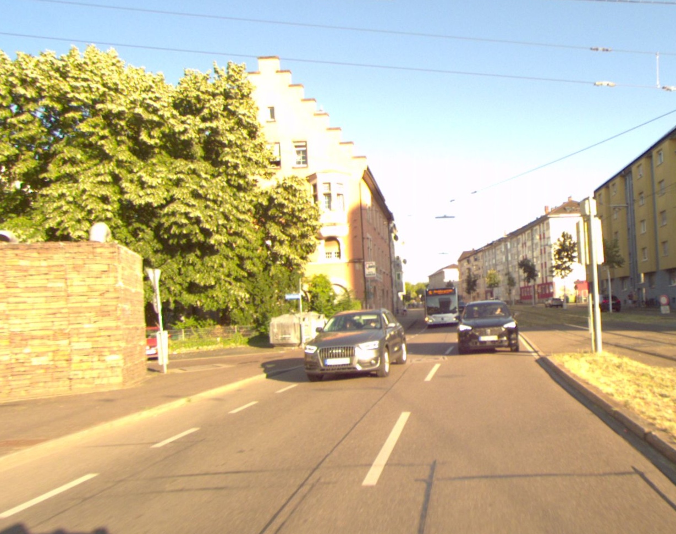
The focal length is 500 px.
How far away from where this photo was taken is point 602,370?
910cm

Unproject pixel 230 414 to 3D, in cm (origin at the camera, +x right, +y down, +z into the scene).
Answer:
(-172, 256, 905)

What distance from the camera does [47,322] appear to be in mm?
13191

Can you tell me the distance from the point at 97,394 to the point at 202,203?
13636mm

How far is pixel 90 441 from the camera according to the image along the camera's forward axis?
7687 millimetres

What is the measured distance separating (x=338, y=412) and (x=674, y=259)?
4220cm

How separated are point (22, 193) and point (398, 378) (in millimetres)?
26258

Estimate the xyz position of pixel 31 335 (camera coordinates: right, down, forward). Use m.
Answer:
(-6.61, 1.62, 13.09)

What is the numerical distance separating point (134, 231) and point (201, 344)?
20.3 feet

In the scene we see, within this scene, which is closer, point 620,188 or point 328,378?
point 328,378

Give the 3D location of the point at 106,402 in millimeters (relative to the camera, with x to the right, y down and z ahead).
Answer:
(-4558, 2856, 11478)

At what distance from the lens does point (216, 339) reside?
29745 mm

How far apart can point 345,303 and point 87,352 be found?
18687 mm

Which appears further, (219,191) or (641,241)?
(641,241)

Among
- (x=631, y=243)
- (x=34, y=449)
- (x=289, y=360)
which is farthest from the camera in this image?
(x=631, y=243)

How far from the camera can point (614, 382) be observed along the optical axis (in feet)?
25.8

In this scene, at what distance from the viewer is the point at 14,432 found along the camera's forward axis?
29.1 ft

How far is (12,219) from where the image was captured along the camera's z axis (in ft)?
102

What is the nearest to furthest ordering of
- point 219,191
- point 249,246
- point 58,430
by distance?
point 58,430, point 219,191, point 249,246

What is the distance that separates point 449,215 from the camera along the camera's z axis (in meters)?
37.8

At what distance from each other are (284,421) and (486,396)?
337 cm

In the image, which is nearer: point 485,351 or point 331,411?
point 331,411

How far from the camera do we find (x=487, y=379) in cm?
986
